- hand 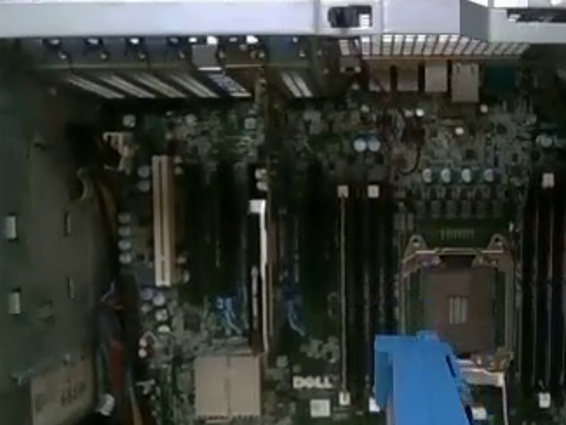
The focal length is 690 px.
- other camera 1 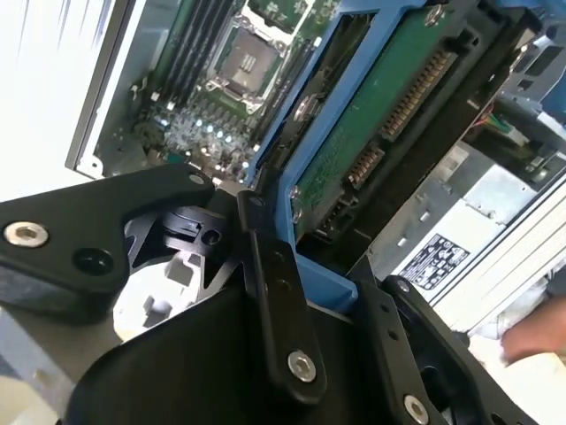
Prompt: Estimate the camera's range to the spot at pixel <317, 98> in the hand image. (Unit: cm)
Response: 47.3

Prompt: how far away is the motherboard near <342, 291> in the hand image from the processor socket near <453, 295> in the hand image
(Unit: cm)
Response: 7.6

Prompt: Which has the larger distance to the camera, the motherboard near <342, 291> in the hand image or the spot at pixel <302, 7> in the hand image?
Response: motherboard near <342, 291> in the hand image

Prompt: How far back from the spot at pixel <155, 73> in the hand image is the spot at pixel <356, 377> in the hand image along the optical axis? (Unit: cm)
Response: 7.5

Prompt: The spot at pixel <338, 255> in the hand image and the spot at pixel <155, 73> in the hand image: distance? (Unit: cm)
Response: 16.7

